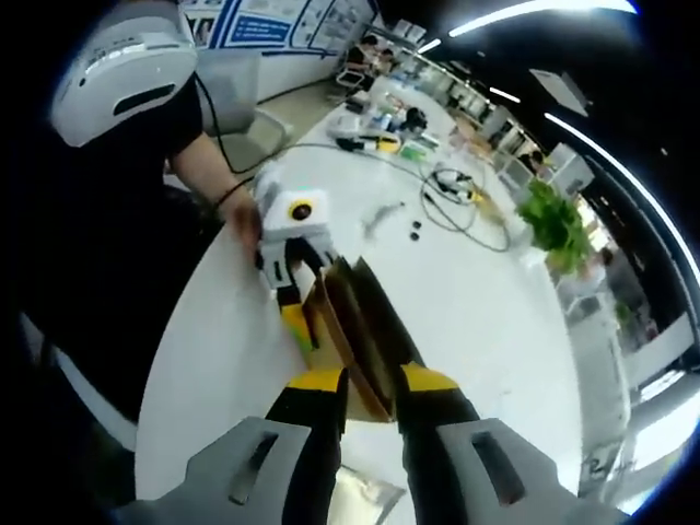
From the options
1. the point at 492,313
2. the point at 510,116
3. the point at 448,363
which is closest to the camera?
the point at 448,363

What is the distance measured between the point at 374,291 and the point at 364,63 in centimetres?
367.0

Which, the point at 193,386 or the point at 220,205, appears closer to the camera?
the point at 193,386

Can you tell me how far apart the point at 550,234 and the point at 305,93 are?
4126 millimetres

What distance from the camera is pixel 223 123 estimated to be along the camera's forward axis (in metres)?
0.862

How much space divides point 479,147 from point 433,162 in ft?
1.973

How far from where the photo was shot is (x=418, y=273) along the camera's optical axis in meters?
0.455

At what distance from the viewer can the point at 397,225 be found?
1.684 ft

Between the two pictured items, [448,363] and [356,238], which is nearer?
[448,363]

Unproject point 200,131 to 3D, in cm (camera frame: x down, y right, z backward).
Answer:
(-24.8, -31.7, -30.0)

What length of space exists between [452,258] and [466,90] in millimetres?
5871

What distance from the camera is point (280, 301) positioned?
21.8 centimetres

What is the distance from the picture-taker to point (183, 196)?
0.428m

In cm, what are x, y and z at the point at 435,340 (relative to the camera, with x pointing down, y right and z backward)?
(13.6, 11.8, -38.0)

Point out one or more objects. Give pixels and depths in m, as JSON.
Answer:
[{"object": "table", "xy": [219, 328], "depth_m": 0.237}, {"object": "green plant", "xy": [558, 219], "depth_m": 0.559}]

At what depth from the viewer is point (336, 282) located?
0.171 meters

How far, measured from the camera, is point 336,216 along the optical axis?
445 millimetres

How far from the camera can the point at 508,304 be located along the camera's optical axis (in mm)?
555
